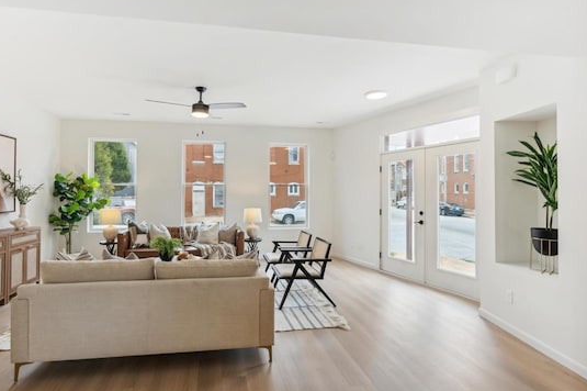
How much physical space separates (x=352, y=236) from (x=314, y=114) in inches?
102

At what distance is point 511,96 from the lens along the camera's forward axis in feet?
11.8

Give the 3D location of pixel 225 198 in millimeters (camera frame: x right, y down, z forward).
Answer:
(-1449, 56, 7258)

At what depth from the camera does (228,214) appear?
727 centimetres

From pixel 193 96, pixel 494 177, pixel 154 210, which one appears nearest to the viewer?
pixel 494 177

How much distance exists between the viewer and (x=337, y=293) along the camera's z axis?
15.8 ft

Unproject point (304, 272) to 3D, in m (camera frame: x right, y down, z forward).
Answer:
(0.12, 0.93, 4.19)

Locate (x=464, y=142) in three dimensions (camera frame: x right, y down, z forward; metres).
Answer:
(2.31, -0.73, 4.85)

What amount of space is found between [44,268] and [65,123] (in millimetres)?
4987

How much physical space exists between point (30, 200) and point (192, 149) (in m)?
2.97

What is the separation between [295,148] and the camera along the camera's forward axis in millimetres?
7742

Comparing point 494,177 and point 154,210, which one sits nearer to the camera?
point 494,177

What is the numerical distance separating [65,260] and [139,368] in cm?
109

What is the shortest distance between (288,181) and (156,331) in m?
5.26

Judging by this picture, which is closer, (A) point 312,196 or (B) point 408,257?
(B) point 408,257

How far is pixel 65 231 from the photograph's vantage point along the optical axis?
19.8 feet

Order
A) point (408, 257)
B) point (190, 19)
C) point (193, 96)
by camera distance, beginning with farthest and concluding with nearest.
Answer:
point (408, 257) > point (193, 96) > point (190, 19)

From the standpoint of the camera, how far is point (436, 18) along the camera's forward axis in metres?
2.18

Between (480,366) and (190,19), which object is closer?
(190,19)

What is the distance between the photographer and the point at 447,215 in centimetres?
514

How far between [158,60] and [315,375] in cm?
332

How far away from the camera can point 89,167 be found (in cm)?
661

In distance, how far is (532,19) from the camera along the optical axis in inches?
88.0
